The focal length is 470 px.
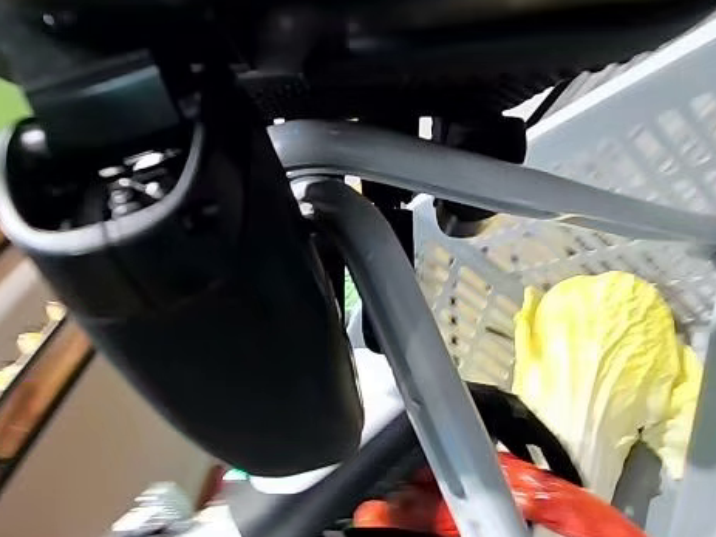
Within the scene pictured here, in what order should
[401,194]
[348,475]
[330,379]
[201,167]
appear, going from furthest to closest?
1. [348,475]
2. [401,194]
3. [330,379]
4. [201,167]

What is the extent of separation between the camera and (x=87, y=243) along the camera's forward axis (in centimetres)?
5.1

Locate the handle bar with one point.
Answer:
(427, 339)

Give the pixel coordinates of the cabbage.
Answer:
[596, 356]

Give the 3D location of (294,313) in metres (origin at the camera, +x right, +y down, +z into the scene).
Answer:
(-0.009, 0.006, 0.065)

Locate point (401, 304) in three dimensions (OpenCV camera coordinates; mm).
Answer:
(8, 7, 91)

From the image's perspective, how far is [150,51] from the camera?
0.050 metres

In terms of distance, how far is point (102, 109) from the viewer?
5.2cm

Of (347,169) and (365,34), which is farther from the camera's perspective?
(347,169)

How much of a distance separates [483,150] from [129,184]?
85mm

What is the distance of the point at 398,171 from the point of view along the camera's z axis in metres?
0.089

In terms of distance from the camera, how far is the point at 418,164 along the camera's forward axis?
90 mm

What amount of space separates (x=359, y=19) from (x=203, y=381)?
51mm

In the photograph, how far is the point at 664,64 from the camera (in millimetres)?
258

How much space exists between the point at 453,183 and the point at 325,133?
0.094ft

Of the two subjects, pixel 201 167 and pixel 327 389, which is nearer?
pixel 201 167

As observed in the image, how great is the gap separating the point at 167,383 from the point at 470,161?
0.069 m

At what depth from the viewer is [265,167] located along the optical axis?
5.9 centimetres

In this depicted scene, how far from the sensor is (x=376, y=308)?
0.092m
